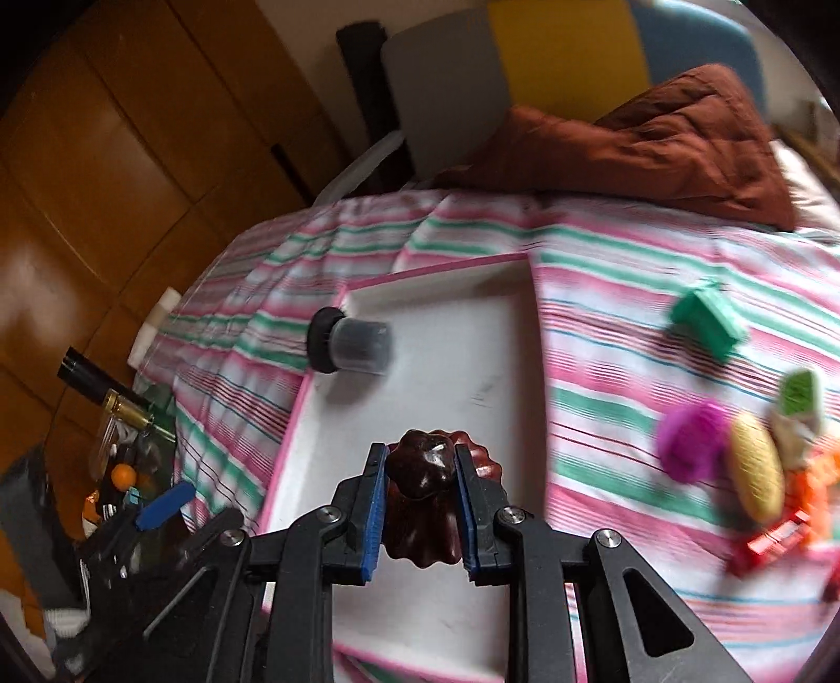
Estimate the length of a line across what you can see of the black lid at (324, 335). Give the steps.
True span ≈ 5.4 cm
Edge pixels: (319, 372), (328, 307)
Span in pixels = √((328 − 319)² + (372 − 307)²) = 66 px
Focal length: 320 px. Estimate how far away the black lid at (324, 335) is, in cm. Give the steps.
Depth = focal length × true span ÷ span in pixels = 320 × 5.4 ÷ 66 = 26.2 cm
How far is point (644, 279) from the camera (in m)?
0.223
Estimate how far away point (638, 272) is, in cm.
22.9
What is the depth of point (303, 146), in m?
1.033
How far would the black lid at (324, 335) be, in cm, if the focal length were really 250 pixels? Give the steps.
Depth = focal length × true span ÷ span in pixels = 250 × 5.4 ÷ 66 = 20.5 cm
